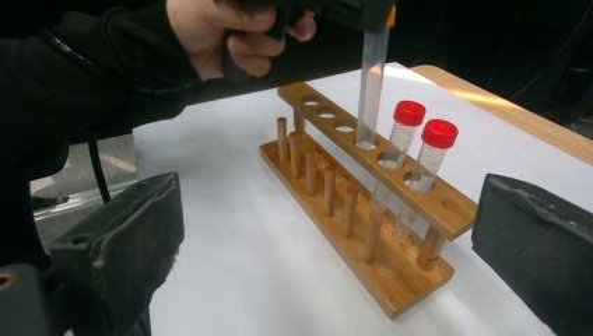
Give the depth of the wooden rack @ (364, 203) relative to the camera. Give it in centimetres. 30.6 centimetres
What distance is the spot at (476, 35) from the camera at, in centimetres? 132.2 centimetres
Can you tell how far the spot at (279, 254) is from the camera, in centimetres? 28.0 centimetres
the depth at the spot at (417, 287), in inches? 9.3 inches
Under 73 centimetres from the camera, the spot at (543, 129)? yes
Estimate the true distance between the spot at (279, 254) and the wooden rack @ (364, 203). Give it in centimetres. 9.8 centimetres
